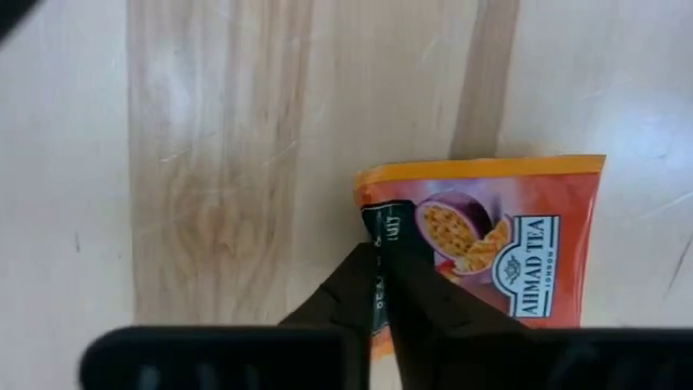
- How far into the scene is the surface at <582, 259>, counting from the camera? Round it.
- approximately 0.10 m
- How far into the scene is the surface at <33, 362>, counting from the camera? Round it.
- approximately 0.11 m
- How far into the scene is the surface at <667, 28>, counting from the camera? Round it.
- approximately 0.10 m
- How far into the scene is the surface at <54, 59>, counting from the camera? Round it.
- approximately 0.08 m
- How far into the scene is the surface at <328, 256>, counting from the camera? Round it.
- approximately 0.11 m
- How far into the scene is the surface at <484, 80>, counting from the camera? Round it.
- approximately 0.10 m
